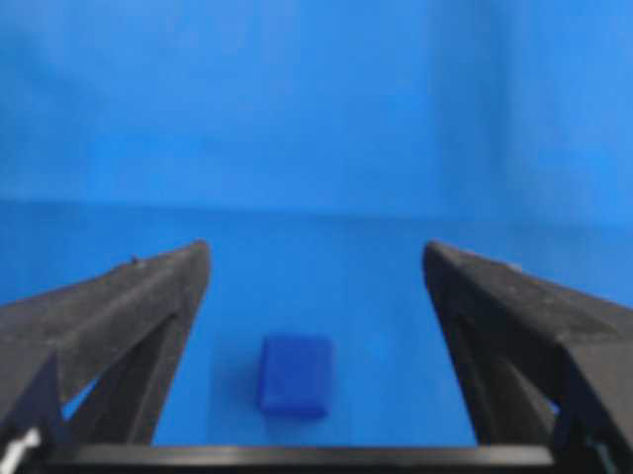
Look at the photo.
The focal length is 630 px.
Pixel <404, 305> — depth, in cm?
Answer: 37.6 cm
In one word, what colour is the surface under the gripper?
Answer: Blue
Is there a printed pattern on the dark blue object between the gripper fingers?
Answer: No, it looks like one plain colour with no visible pattern.
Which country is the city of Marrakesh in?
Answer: Marrakesh is in Morocco.
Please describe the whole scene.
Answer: A dark blue, squarish object sits on a lighter blue surface between two dark gripper fingers. A thin line runs across the view, and beyond it there is more plain blue. The picture is rather blurry and nearly everything in it is blue.
I need to know which of pixel <324, 39> and the block at <296, 376> is farther from the camera.
Answer: pixel <324, 39>
